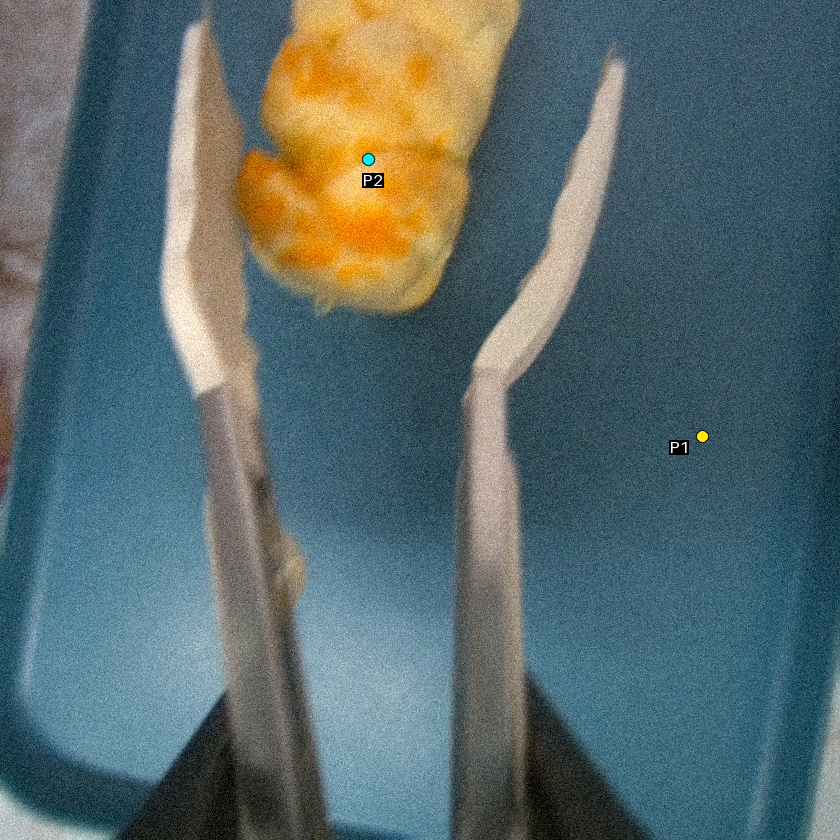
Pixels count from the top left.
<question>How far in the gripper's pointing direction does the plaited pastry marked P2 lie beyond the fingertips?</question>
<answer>6.8 cm</answer>
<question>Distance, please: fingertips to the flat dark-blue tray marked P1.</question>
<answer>13.5 cm</answer>
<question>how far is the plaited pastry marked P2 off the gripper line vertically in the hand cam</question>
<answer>8.8 cm up</answer>
